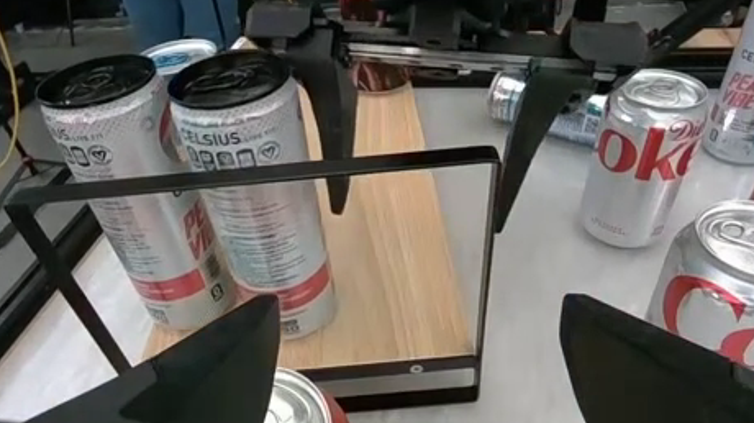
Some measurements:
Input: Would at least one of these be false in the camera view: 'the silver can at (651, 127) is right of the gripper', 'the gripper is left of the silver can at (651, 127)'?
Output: no
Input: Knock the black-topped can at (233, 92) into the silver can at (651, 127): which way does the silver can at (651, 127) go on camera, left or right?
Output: right
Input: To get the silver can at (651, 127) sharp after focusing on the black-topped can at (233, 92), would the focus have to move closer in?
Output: no
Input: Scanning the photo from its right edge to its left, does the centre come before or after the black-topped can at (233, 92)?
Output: before
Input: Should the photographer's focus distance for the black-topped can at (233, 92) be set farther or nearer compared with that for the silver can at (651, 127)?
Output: nearer
